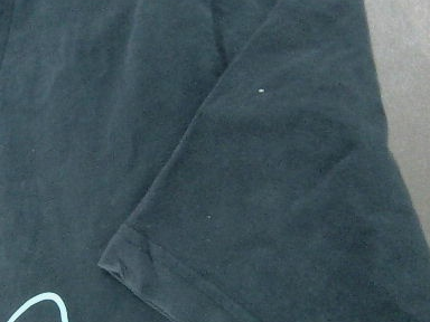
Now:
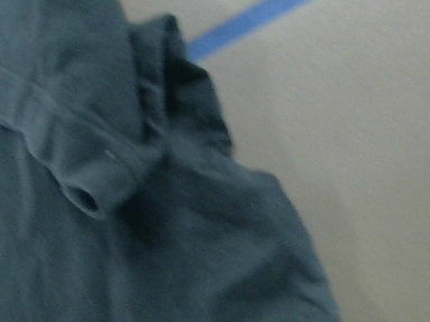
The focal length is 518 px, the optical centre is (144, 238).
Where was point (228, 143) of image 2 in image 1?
out of view
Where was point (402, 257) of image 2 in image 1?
out of view
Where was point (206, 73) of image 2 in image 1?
out of view
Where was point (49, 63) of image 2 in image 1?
out of view
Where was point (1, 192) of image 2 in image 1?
out of view
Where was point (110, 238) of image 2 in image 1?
out of view
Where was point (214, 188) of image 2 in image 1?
out of view
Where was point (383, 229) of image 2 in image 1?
out of view
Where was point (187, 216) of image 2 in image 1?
out of view
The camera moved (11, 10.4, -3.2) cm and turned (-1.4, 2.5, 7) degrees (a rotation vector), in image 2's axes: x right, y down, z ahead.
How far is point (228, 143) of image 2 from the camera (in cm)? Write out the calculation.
Same point in image 1: out of view, so can't triangulate
Depth ≈ 20.8 cm
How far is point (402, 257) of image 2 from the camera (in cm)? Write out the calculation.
Same point in image 1: out of view, so can't triangulate
Depth ≈ 18.4 cm
